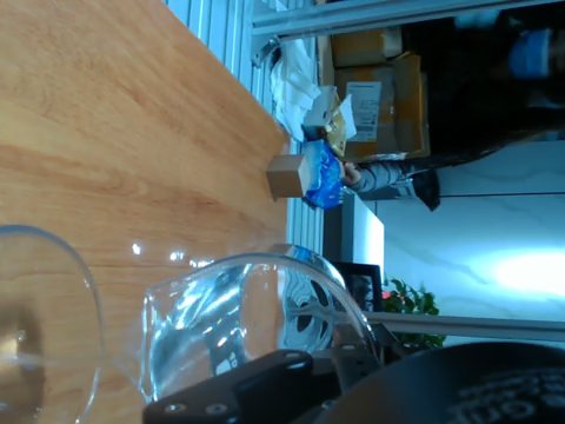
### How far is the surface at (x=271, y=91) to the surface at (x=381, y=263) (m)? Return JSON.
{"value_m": 2.339}

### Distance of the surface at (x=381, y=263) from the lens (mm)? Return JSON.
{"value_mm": 3035}

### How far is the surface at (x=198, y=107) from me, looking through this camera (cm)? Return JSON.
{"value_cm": 58.4}

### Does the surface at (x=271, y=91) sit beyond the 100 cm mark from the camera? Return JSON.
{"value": false}

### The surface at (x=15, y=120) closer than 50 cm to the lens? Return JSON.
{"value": true}

